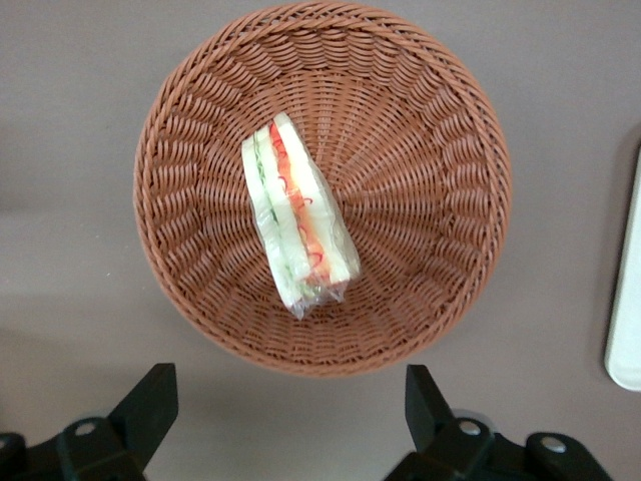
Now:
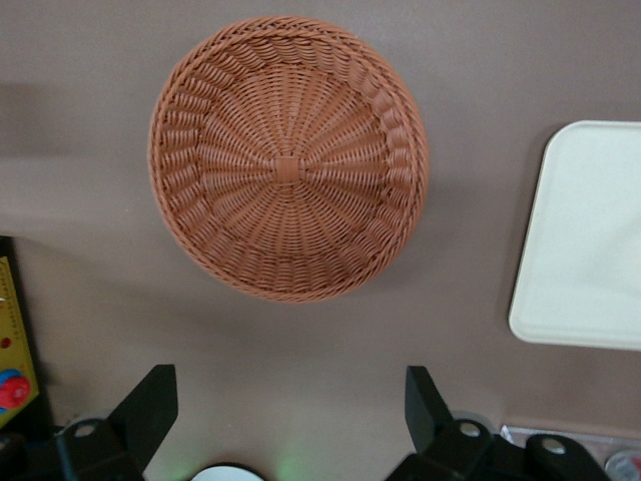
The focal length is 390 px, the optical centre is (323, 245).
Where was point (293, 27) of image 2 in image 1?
[324, 16]
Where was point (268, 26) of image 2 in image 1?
[289, 17]
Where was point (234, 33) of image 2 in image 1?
[244, 30]
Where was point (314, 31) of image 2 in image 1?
[353, 19]
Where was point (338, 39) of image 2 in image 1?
[384, 27]
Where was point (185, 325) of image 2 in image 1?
[193, 413]
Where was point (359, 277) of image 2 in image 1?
[426, 334]
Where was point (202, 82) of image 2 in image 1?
[202, 100]
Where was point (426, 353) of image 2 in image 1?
[501, 414]
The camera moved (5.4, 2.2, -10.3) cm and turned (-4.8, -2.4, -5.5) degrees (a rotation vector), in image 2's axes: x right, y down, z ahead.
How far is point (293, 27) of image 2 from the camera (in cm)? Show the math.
In image 1: (324, 16)
Lens distortion: small
With the camera's turn undone = (324, 16) rotated by (4.8, 2.4, 5.5) degrees = (366, -29)
Parallax in x = 366 - 293 = 73 px
Pixels from centre = 366 - 323 = 43 px
Depth = (focal length * move right - pixels from centre * move ahead) / parallax = (390 * 5.4 - 43 * (-10.3)) / 73 = (2106 - (-442.9)) / 73 = 2548.9 / 73 = 34.9 cm
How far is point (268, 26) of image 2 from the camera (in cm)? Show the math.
In image 1: (289, 17)
Lens distortion: small
With the camera's turn undone = (289, 17) rotated by (4.8, 2.4, 5.5) degrees = (329, -30)
Parallax in x = 329 - 268 = 61 px
Pixels from centre = 329 - 323 = 6 px
Depth = (focal length * move right - pixels from centre * move ahead) / parallax = (390 * 5.4 - 6 * (-10.3)) / 61 = (2106 - (-61.8)) / 61 = 2167.8 / 61 = 35.5 cm
